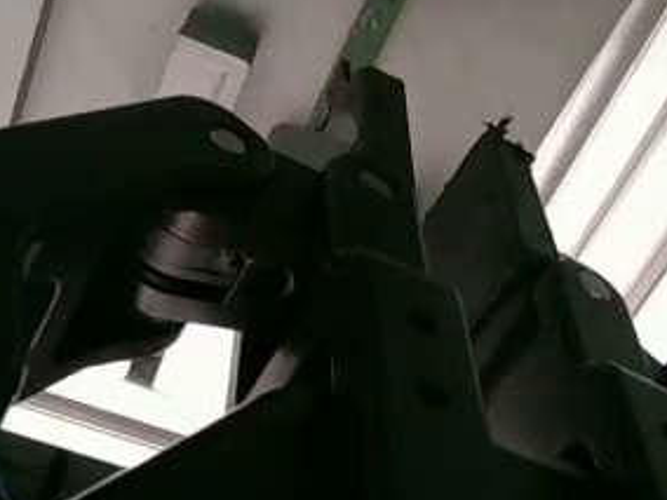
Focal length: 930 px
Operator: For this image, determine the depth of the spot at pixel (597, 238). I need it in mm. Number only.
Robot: 251
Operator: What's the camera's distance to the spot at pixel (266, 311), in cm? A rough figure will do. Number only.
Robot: 11
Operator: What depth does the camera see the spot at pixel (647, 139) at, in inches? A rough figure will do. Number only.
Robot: 9
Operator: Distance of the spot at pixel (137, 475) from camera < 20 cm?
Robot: yep
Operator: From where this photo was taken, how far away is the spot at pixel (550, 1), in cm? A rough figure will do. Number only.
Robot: 21
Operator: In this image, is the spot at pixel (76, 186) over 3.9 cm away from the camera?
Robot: yep
